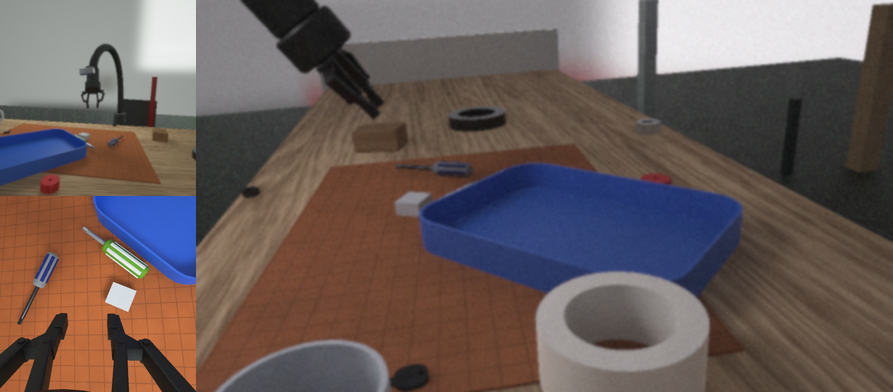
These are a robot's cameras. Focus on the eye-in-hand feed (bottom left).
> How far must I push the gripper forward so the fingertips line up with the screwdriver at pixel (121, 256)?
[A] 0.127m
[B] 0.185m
A
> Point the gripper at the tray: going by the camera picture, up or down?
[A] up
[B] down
A
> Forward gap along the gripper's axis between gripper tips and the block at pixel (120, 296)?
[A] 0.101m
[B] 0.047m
A
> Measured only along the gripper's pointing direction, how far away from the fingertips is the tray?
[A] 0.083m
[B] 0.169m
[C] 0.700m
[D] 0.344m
B
